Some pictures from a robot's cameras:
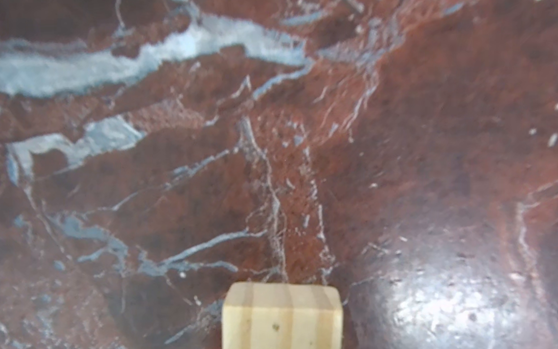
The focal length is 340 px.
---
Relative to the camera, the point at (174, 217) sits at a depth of 9.1 cm.
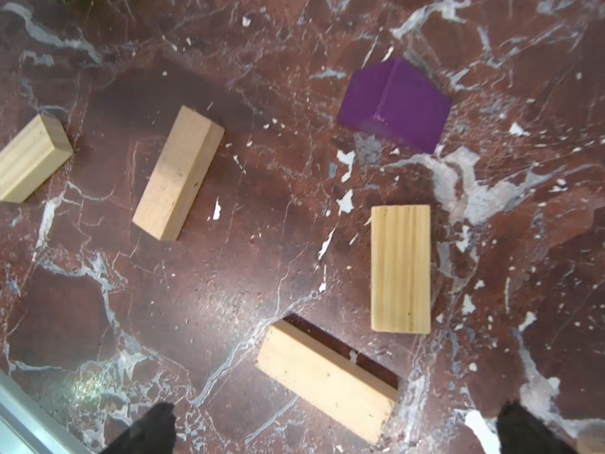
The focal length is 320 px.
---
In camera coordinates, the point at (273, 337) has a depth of 18.2 cm.
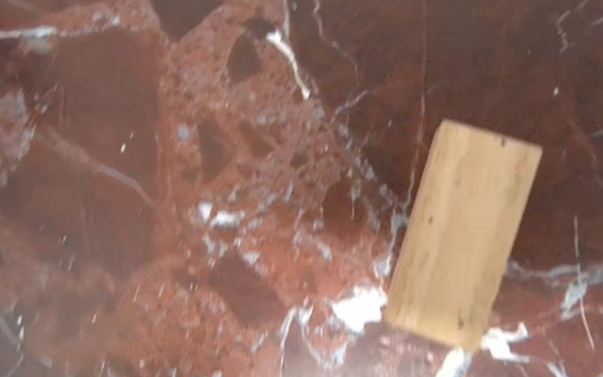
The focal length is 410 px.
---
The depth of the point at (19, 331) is 19.5 cm.
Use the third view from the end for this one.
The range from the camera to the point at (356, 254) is 8.9 cm.
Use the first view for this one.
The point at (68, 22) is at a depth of 8.9 cm.
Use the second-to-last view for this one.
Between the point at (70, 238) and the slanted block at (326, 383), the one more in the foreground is the slanted block at (326, 383).
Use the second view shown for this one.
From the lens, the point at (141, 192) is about 23.4 cm away.
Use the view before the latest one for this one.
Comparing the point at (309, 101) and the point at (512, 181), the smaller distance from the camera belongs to the point at (512, 181).
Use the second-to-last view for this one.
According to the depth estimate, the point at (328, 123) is 19.2 cm from the camera.
